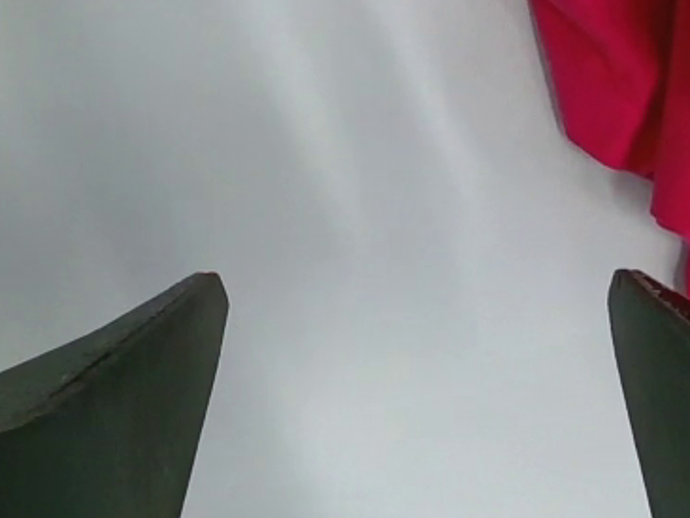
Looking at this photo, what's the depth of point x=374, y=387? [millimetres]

262 mm

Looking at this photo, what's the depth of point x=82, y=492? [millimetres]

95 mm

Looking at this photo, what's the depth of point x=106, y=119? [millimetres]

240 mm

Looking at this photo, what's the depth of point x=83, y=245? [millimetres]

247 mm

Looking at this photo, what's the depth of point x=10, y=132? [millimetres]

239 mm

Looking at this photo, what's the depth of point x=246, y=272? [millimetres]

252 mm

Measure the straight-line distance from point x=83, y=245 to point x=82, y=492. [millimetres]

164 mm

